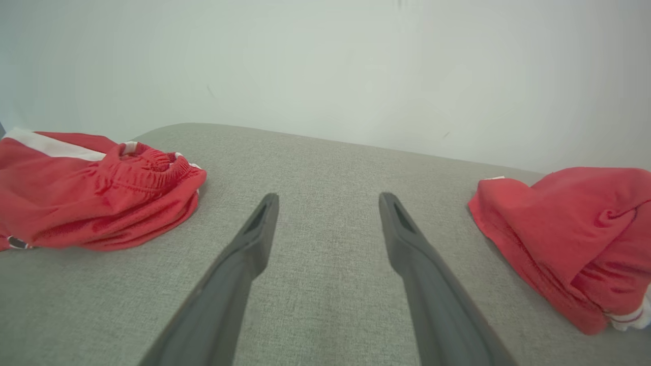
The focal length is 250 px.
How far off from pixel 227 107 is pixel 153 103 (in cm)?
19.8

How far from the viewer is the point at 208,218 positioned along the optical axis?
0.246 m

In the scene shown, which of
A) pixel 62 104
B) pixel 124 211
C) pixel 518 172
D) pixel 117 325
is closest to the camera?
pixel 117 325

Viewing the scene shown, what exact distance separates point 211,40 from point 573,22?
768mm

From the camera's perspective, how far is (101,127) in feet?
2.182

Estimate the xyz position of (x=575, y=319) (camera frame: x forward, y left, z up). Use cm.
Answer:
(19.6, -21.0, -10.6)

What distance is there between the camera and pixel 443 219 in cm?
28.4

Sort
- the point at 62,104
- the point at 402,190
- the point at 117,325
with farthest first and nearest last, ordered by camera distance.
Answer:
the point at 62,104
the point at 402,190
the point at 117,325

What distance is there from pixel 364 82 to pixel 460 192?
352 millimetres

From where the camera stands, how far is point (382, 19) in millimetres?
496

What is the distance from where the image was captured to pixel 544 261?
0.211 metres

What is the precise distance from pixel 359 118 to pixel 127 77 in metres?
0.585

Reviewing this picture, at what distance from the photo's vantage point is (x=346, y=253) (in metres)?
0.229

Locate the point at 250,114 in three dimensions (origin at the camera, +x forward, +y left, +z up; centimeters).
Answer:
(61.9, 19.0, 20.2)

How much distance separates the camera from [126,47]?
551mm

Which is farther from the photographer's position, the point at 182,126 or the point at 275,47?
the point at 275,47

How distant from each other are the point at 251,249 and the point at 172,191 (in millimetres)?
193

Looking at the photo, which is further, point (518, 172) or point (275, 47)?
point (275, 47)

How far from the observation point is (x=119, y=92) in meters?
0.609

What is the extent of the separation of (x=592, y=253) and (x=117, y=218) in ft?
1.243

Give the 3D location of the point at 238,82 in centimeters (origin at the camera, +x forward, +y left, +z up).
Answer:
(58.1, 21.0, 26.7)

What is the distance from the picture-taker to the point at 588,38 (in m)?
0.479

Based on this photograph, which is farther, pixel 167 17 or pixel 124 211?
pixel 167 17
